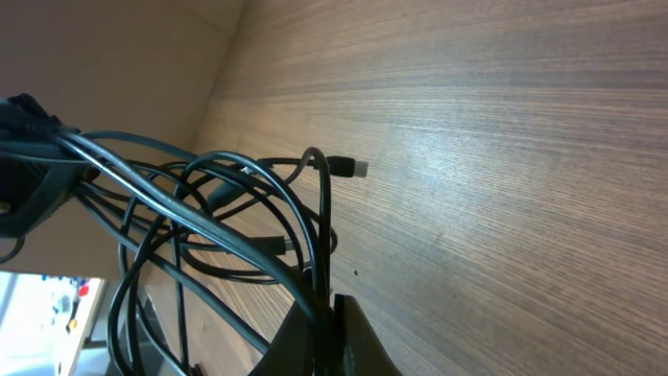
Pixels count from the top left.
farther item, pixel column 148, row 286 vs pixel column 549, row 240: pixel column 148, row 286
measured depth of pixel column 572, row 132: 0.25 metres
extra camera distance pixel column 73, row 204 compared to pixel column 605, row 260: 0.53 metres
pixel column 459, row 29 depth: 0.34 metres
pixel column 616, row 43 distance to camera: 0.24 metres
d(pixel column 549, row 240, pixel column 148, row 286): 0.90 metres
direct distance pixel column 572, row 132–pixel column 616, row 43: 0.07 metres
